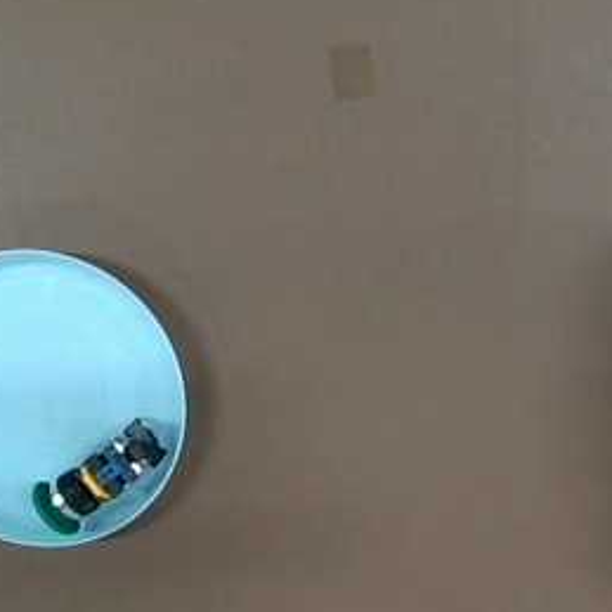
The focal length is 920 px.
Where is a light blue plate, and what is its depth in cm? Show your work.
Location: (27, 357)
Opposite edges: (37, 251), (37, 544)
Span in the image = 544 - 251 = 293 px
Real span: about 18.2 cm
Depth = focal length * real span / span in the image = 920 * 18.2 / 293 = 57.1 cm
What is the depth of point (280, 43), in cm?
52.5
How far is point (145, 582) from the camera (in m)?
0.59
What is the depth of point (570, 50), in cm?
51.8
